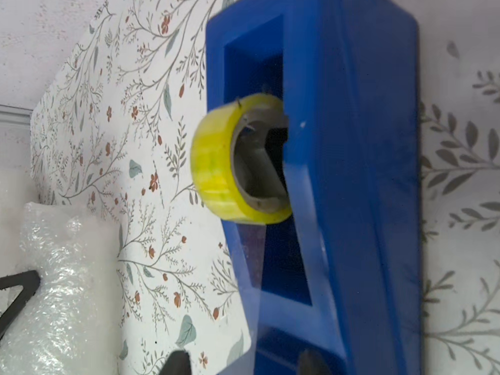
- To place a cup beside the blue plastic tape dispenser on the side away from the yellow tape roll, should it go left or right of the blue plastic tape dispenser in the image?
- Right.
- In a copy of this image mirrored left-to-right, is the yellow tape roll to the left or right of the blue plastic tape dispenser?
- Right.
